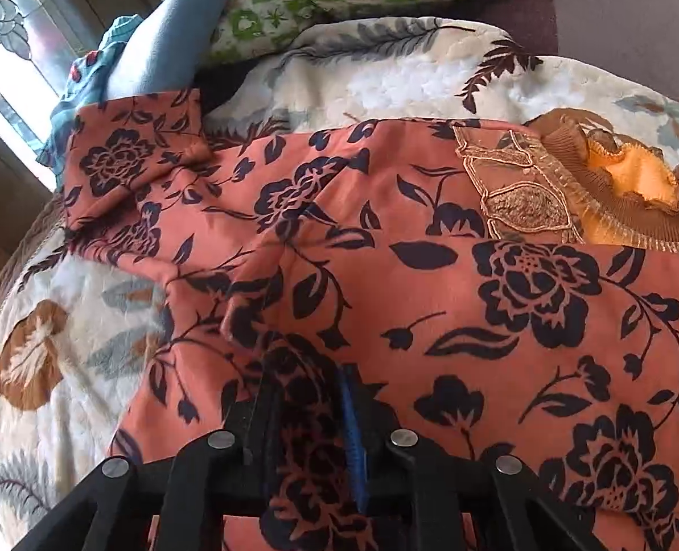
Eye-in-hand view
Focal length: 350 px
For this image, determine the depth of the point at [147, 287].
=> 20.5 centimeters
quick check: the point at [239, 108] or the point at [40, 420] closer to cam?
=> the point at [40, 420]
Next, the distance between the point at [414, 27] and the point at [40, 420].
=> 48.7 centimeters
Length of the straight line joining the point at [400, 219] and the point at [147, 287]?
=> 16.3 centimeters
